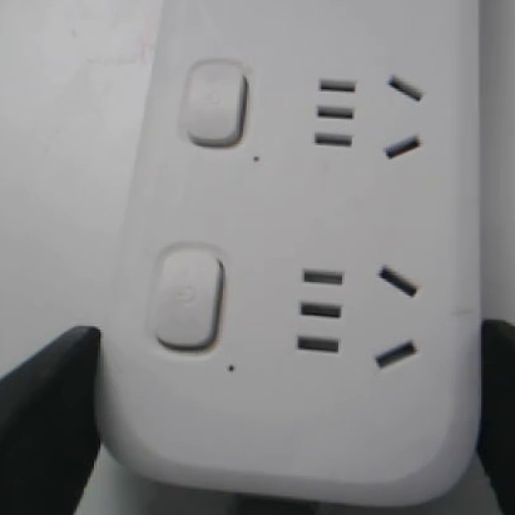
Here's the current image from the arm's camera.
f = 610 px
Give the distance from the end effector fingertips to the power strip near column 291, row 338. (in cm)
2.2
